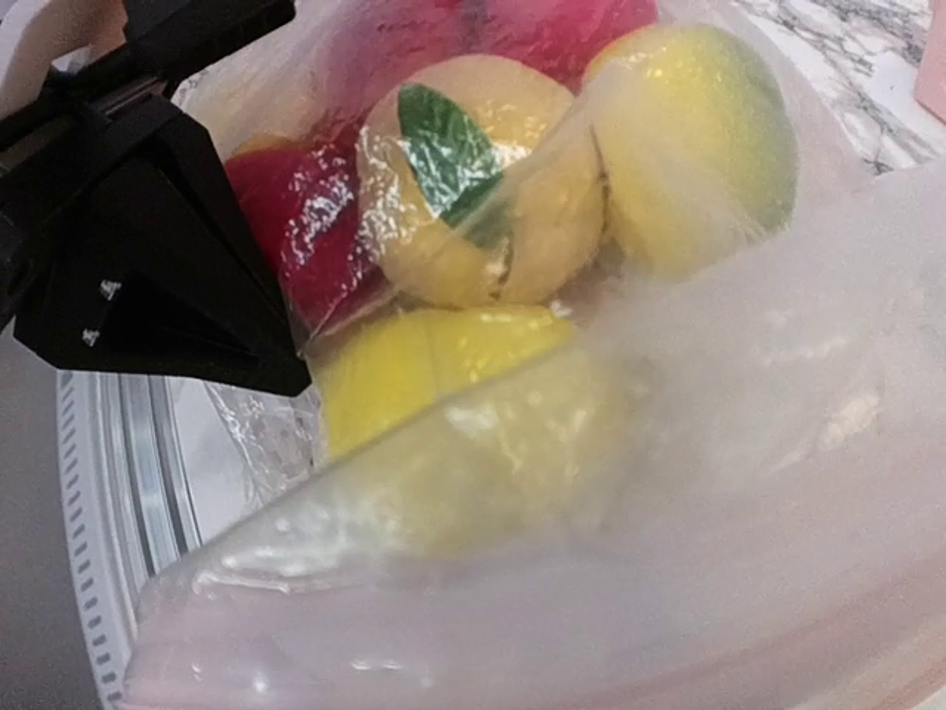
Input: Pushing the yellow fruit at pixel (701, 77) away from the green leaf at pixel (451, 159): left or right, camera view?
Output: right
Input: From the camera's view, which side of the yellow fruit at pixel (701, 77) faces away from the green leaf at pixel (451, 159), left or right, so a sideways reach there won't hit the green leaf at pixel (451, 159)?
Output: right
